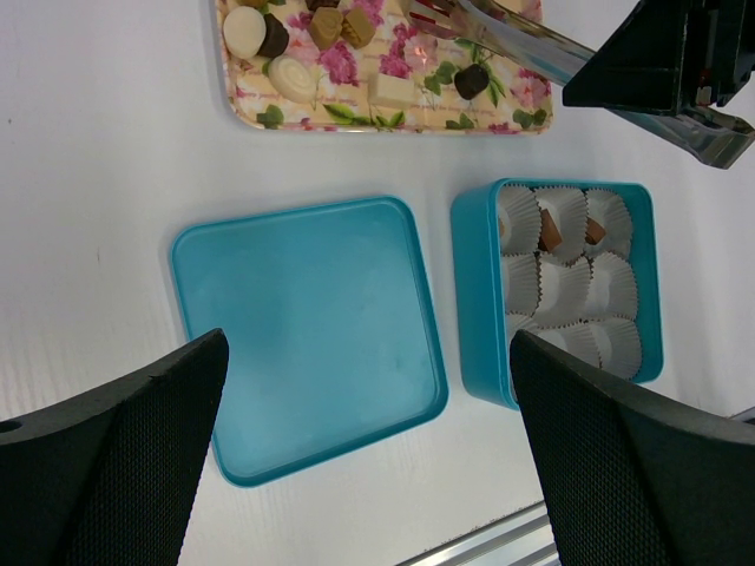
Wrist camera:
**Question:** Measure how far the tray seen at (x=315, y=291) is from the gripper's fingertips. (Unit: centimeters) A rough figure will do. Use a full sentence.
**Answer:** Measured at the fingertips, my distance to the tray seen at (x=315, y=291) is 21 cm.

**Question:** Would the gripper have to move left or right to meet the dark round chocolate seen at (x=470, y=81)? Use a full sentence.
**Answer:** In this image, the dark round chocolate seen at (x=470, y=81) sits on the gripper's right.

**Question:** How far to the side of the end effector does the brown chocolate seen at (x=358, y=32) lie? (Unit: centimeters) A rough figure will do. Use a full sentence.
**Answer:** The sideways correction needed to align the end effector with the brown chocolate seen at (x=358, y=32) is 1 cm to the left.

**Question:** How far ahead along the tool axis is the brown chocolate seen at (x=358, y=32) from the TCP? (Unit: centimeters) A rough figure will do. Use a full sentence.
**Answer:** Measured along the approach axis, the fingertips are short of the brown chocolate seen at (x=358, y=32) by 29 cm.

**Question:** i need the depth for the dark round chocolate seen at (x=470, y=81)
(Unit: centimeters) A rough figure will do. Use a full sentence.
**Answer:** The image puts the dark round chocolate seen at (x=470, y=81) at a depth of 40 cm.

